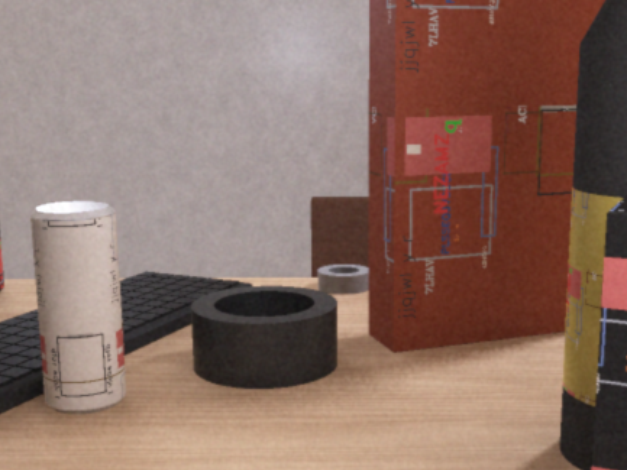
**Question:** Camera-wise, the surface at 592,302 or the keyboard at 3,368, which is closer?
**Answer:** the surface at 592,302

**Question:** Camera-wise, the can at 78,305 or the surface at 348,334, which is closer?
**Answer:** the can at 78,305

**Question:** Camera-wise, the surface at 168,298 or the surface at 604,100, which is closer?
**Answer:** the surface at 604,100

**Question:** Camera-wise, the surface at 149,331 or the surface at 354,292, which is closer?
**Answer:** the surface at 149,331

